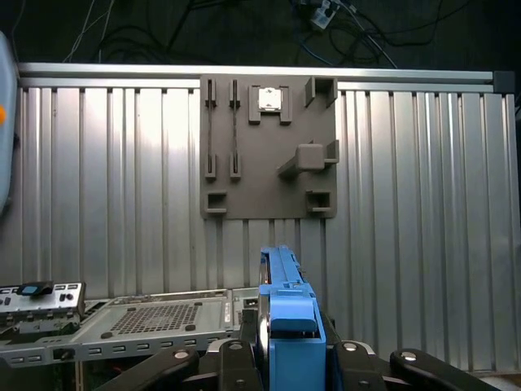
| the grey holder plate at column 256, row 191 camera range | 48.3cm. |
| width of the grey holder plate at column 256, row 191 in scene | 19.9cm. |
